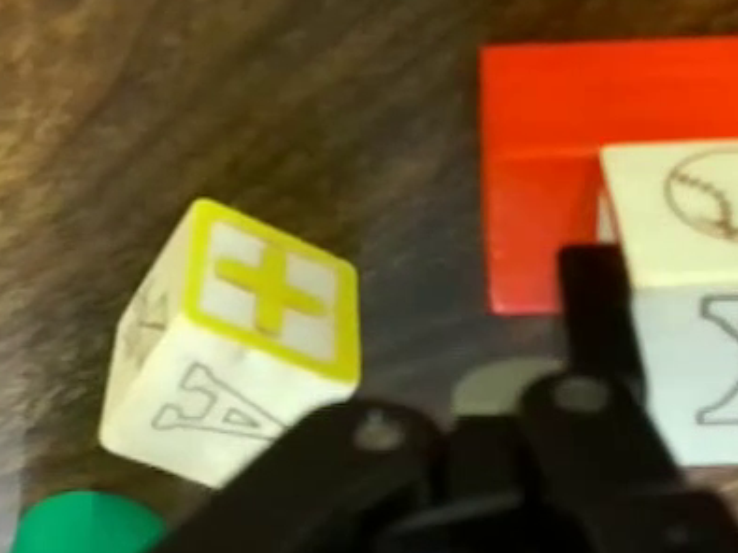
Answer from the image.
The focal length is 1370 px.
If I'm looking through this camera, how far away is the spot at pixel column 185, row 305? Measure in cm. 20.0 cm
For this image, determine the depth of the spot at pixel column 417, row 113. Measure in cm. 20.8 cm
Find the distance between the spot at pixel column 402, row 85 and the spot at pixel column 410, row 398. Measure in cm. 6.7 cm
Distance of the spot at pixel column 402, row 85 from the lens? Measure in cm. 20.5 cm
